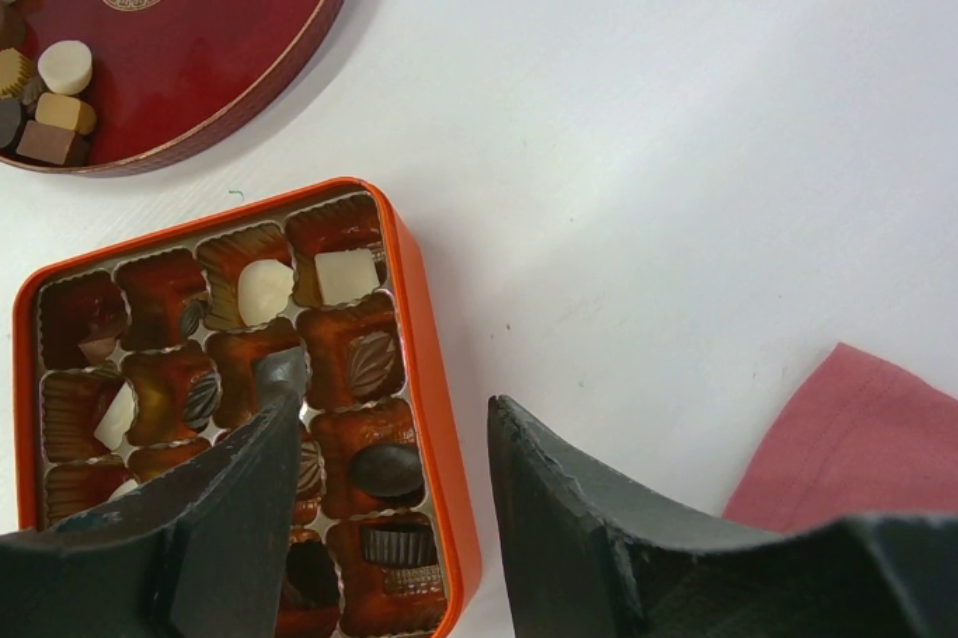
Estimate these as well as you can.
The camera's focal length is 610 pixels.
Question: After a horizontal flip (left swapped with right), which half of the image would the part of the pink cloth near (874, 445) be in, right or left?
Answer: left

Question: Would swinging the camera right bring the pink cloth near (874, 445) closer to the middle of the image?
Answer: yes

